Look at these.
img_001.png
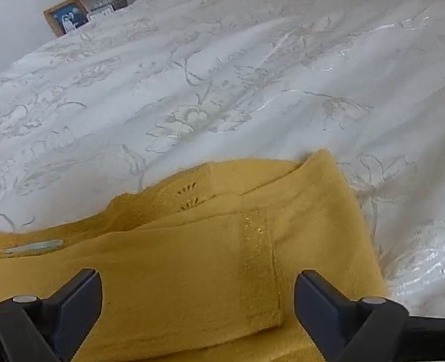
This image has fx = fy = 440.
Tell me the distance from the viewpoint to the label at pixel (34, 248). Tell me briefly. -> Looks like 28.9 cm.
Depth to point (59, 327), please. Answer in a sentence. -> I'd say 10.0 cm.
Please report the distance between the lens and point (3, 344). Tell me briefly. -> Looks like 7.3 cm.
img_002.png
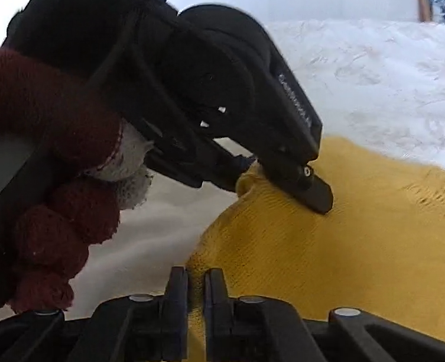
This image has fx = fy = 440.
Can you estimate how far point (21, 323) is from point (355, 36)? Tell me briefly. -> Just about 60.9 cm.
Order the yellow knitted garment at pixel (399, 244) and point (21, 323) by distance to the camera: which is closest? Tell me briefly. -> Looks like point (21, 323).
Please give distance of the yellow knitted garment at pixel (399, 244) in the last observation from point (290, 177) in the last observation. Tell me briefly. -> Straight line: 7.4 cm.
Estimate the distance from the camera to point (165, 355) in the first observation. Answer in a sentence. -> Its depth is about 18.7 cm.
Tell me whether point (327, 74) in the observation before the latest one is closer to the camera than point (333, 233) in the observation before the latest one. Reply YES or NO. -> NO
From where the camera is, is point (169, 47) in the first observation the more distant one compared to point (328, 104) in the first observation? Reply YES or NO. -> YES
